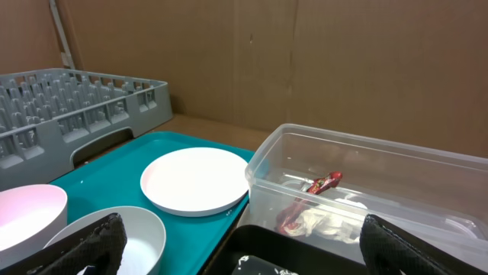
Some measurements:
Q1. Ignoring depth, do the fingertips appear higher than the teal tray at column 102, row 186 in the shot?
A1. No.

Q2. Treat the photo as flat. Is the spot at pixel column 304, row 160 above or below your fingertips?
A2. Above.

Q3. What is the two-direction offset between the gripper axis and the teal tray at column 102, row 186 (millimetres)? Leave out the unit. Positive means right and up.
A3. -236, -176

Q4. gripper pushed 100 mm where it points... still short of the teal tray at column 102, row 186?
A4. Yes.

